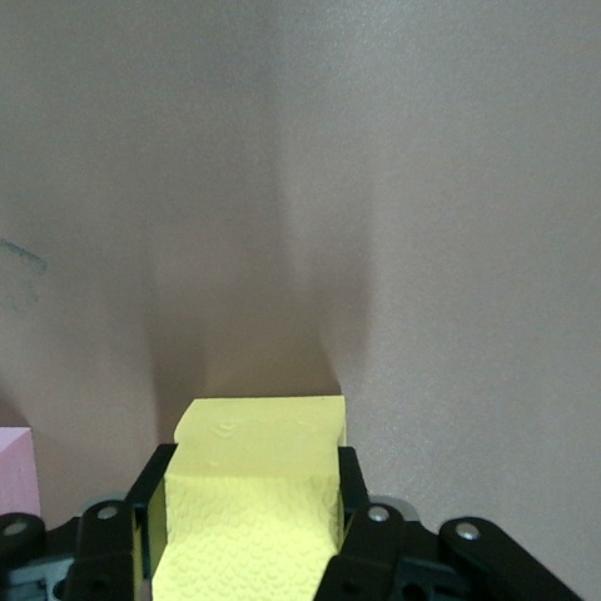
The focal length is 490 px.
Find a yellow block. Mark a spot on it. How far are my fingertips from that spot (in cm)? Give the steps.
Where the fingertips would meet: at (255, 489), depth ≈ 16.4 cm
Yellow block: at (252, 476), depth ≈ 13.0 cm
Ahead = object depth - fingertip depth = 13.0 - 16.4 = -3.4 cm
Right of the fingertips ≈ 0.1 cm
Down from the fingertips ≈ -1.7 cm
Straight-line distance = √(ahead² + right² + down²) = √((-3.4)² + 0.1² + (-1.7)²) = 3.8 cm
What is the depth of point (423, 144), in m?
0.177
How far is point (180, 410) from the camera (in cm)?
19.4
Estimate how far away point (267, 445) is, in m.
0.148
